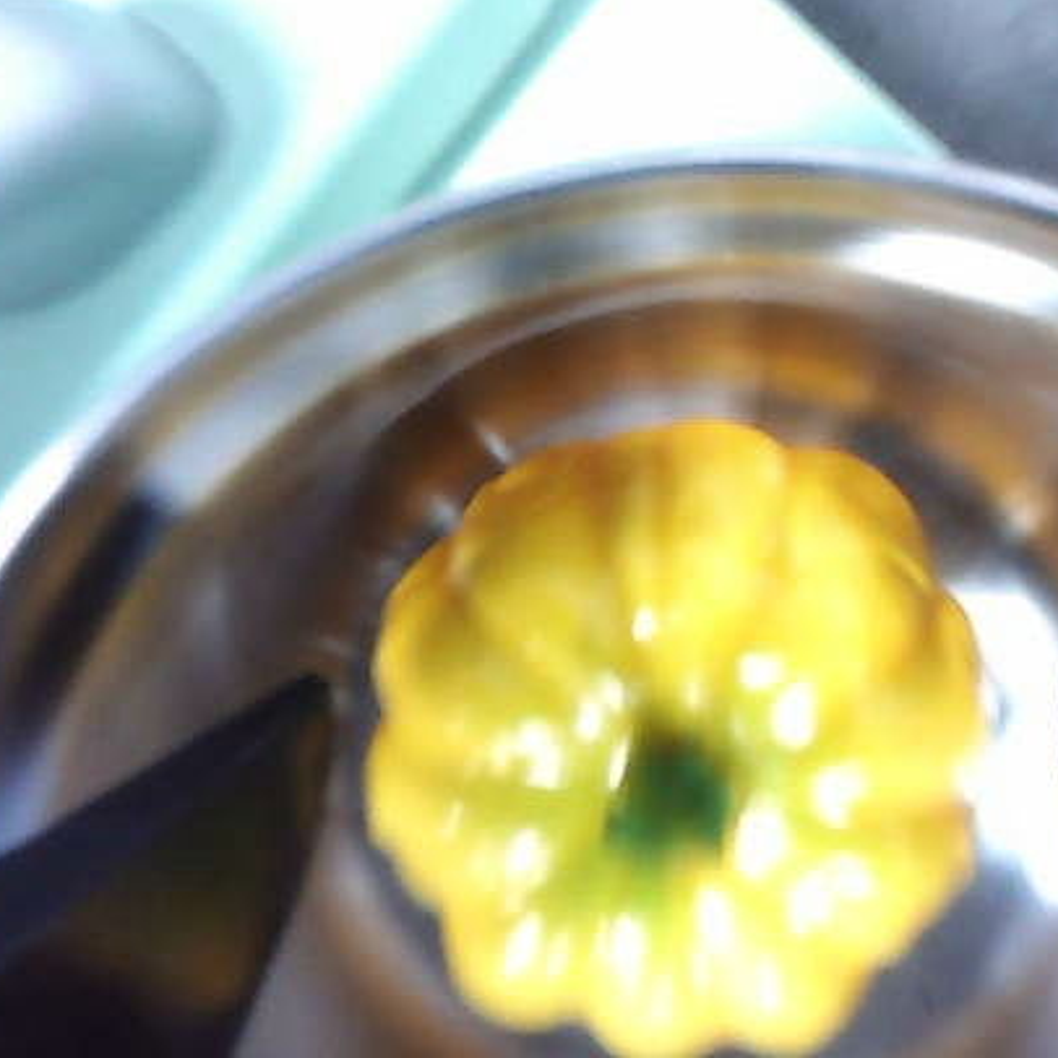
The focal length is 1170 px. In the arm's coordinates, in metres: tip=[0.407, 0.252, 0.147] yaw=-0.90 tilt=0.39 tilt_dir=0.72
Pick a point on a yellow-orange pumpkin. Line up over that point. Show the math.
Yellow-orange pumpkin: at (673, 720)
Where the gripper would land: (702, 698)
Offset right in the image ≈ -0.003 m
Offset up in the image ≈ -0.003 m
Image right, in the arm's axes = (cos(yaw), sin(yaw)) = (cos(-0.90), sin(-0.90)) = (0.622, -0.783)
Image up, in the arm's axes = (-sin(yaw), cos(yaw)) = (0.783, 0.622)
Move = offset right × image right + offset up × image up = -0.003 × (0.622, -0.783) + (-0.003) × (0.783, 0.622) = (-0.004, 0.000) m
Goal = tip + move = (0.407, 0.252) + (-0.004, 0.000) = (0.403, 0.252) m
Length of the move = √((-0.004)² + 0.000²) = 0.004 m
Lined up already (within 0.02 m)? 0.004 < 0.02, so yes
